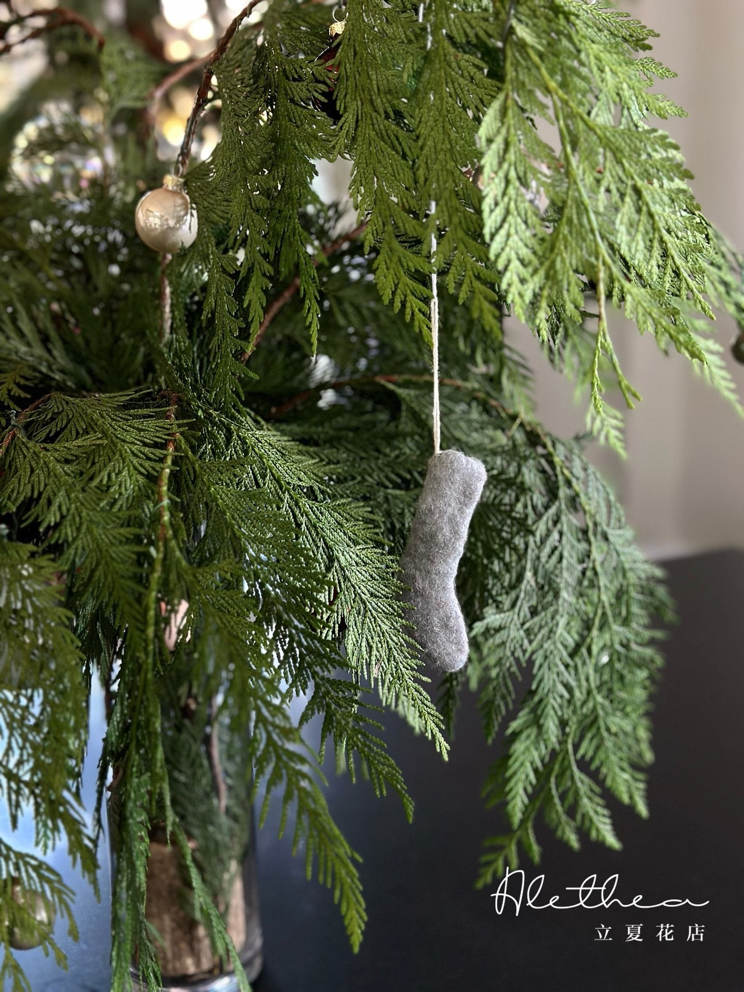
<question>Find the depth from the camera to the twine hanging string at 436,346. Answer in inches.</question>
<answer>16.6</answer>
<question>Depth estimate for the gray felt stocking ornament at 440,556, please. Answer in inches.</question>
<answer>17.4</answer>
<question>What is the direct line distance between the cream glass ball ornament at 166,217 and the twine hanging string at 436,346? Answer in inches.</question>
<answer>4.4</answer>
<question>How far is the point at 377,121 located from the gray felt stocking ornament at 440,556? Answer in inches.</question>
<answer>5.9</answer>
